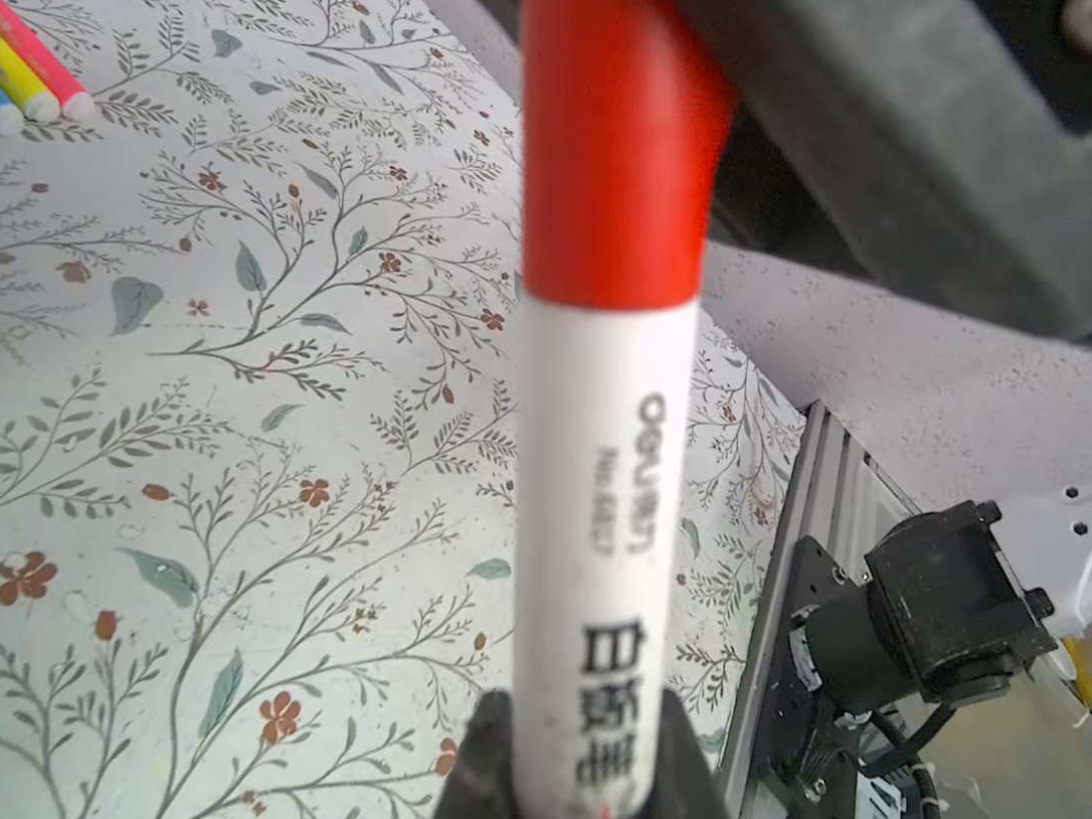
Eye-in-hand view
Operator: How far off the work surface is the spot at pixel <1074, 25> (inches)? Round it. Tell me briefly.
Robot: Its height is 11in.
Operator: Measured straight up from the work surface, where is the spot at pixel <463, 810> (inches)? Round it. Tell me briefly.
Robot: Its height is 8in.
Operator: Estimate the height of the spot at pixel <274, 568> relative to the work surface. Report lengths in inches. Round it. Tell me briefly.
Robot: It's 0in up.
